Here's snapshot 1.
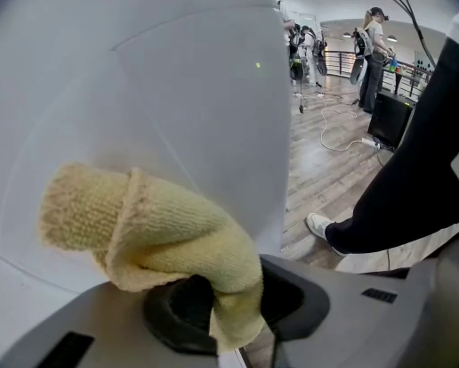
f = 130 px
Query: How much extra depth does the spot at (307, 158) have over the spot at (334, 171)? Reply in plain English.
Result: The difference in camera distance, the spot at (307, 158) minus the spot at (334, 171), is 16.0 centimetres.
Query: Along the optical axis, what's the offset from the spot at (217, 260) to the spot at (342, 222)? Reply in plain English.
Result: The range offset of the spot at (342, 222) beyond the spot at (217, 260) is 42.7 centimetres.
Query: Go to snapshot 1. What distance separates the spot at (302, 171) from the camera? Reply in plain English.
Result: Seen from the camera, the spot at (302, 171) lies at a depth of 97.4 centimetres.
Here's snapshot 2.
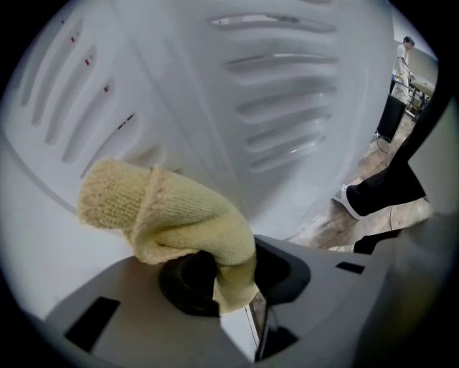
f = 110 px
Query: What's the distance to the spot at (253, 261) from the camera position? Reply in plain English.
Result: Relative to the camera, the spot at (253, 261) sits at a depth of 7.6 centimetres.
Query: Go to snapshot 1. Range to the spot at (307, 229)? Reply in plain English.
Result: The camera sees the spot at (307, 229) at a depth of 68.3 centimetres.
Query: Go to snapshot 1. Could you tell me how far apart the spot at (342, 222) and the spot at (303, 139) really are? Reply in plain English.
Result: From the spot at (342, 222) to the spot at (303, 139) it is 101.4 centimetres.
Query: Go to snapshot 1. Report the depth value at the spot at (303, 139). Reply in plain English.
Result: The spot at (303, 139) sits 124.3 centimetres from the camera.
